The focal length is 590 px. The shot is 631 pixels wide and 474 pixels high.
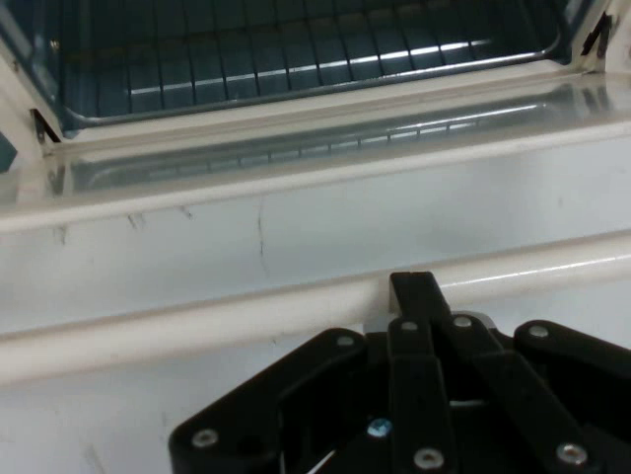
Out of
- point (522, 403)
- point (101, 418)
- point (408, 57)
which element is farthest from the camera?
point (408, 57)

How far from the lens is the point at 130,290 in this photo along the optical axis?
1.442ft

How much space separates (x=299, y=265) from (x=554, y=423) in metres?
0.343

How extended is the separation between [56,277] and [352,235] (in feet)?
0.730

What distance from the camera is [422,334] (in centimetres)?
14.2

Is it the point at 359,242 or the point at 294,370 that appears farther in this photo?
the point at 359,242

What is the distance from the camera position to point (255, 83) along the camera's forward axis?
1.592ft

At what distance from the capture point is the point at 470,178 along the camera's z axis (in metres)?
0.470

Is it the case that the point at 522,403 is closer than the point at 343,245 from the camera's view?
Yes

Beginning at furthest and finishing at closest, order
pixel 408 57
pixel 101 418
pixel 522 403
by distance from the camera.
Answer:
pixel 408 57 > pixel 101 418 > pixel 522 403

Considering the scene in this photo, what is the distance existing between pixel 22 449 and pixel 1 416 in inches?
1.10

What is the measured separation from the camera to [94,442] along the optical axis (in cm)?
38.7

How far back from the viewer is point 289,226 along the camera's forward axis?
0.456 metres

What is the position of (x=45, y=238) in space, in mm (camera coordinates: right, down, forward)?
(-208, 2, 462)

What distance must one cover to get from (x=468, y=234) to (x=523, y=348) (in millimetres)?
313

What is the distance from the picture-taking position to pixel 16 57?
369mm

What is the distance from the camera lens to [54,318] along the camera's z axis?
43.3 centimetres

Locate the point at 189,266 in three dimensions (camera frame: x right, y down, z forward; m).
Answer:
(-0.094, 0.022, 0.445)

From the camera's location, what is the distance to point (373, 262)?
44.0 centimetres

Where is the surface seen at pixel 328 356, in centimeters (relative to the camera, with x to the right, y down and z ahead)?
(0.3, 2.8, 13.6)

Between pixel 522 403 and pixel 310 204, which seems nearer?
pixel 522 403

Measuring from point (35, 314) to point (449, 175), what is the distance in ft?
1.074

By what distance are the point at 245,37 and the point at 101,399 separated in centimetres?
30.7
